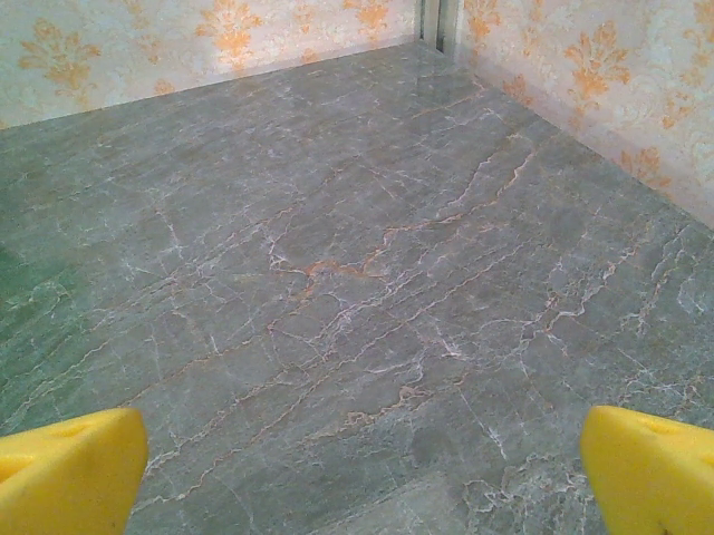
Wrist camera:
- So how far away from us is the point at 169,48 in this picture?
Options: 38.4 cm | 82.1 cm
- 38.4 cm
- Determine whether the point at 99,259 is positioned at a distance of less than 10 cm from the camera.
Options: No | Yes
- No
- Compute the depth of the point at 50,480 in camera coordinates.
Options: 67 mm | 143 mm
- 67 mm
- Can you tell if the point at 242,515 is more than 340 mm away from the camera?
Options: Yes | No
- No
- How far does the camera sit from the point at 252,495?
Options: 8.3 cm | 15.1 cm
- 15.1 cm
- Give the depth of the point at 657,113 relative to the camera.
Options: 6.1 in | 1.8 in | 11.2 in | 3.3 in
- 11.2 in
